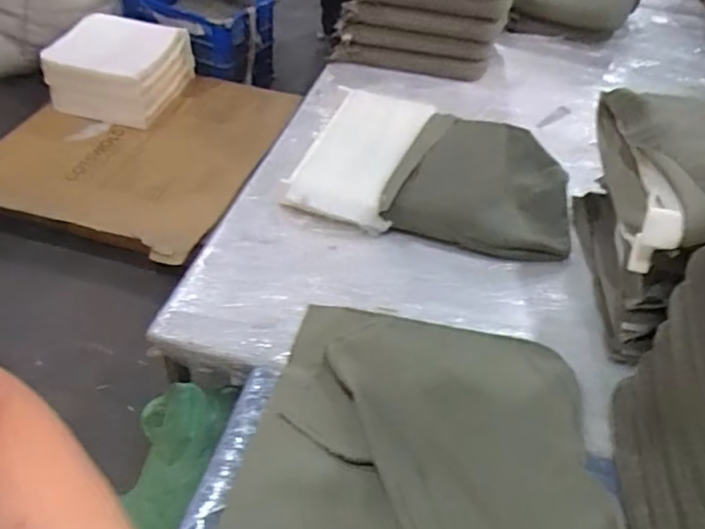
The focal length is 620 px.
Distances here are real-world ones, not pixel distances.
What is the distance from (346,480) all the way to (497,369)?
31.8 centimetres

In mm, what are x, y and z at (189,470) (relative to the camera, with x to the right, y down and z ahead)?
(-283, 358, 1059)

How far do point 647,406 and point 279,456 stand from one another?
53.0 cm

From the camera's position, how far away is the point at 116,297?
6.513 feet

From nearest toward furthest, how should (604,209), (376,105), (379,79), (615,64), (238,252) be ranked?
(238,252) → (604,209) → (376,105) → (379,79) → (615,64)

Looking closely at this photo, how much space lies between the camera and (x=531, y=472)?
2.794ft

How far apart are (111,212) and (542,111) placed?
1.447m

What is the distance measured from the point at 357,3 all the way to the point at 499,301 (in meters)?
1.066

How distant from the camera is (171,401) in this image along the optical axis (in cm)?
103.5

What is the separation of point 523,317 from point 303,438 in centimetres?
47.3

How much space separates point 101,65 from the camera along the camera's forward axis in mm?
2426

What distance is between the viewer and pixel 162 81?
2.539 meters

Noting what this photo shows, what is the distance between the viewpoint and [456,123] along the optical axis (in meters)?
1.482

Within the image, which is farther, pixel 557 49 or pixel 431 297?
pixel 557 49

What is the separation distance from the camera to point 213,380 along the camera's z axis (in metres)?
1.144

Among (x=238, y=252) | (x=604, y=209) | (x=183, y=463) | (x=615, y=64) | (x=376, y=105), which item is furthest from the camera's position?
(x=615, y=64)

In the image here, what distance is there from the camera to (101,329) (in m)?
1.941

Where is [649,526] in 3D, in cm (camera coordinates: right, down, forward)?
(37.5, 33.2, 78.0)

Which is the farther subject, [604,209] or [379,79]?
[379,79]

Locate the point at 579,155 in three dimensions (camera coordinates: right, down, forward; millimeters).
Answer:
(567, -271, 1569)

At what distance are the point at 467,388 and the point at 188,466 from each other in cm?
50.2

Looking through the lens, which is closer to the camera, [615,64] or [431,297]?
[431,297]

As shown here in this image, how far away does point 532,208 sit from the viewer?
131.4 cm
